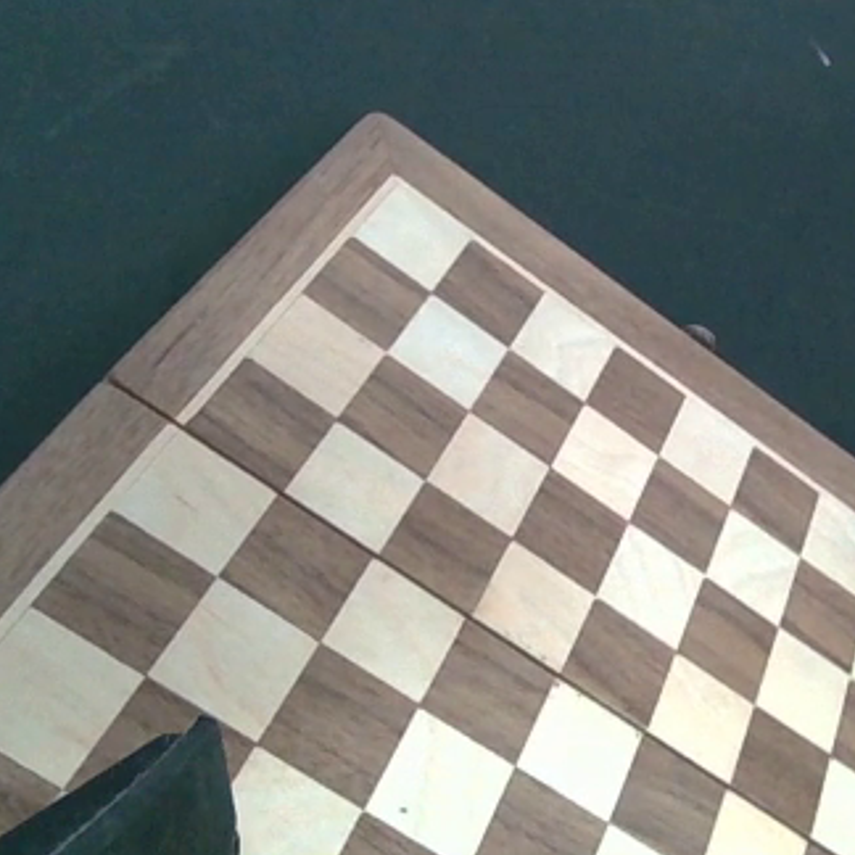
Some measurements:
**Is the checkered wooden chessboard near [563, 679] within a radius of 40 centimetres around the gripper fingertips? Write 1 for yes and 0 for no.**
1

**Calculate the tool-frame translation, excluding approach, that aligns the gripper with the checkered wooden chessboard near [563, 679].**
left: 0.5 centimetres / down: 11.6 centimetres

